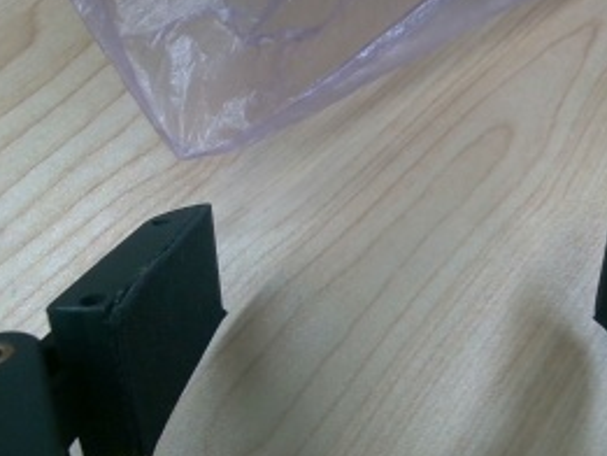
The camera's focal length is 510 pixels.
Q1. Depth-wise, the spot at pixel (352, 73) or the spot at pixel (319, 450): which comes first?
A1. the spot at pixel (319, 450)

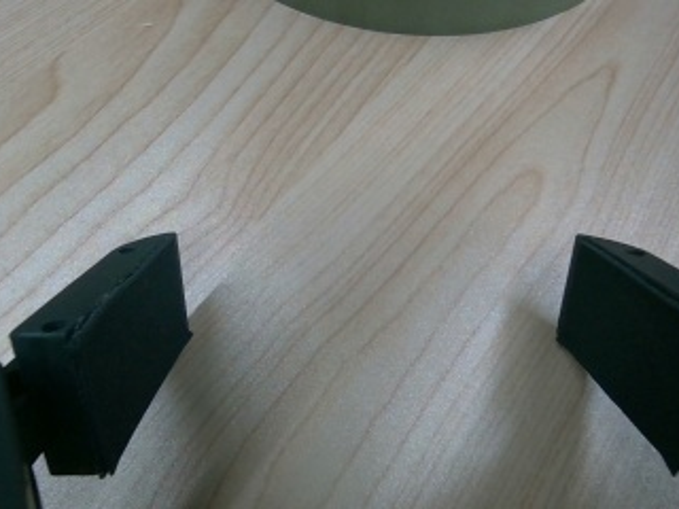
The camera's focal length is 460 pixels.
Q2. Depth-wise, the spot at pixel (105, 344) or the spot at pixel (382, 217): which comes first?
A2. the spot at pixel (105, 344)

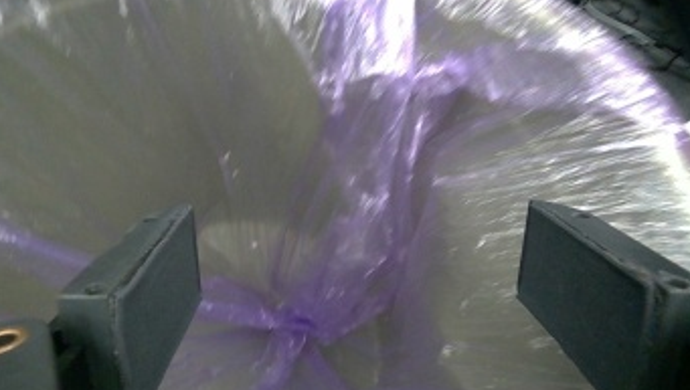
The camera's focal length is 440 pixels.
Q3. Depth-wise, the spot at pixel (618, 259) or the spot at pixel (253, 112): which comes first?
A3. the spot at pixel (618, 259)

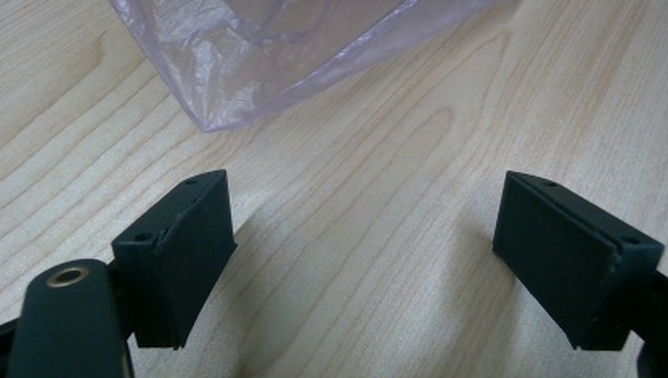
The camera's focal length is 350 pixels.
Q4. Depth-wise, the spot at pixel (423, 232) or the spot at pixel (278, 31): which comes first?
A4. the spot at pixel (423, 232)

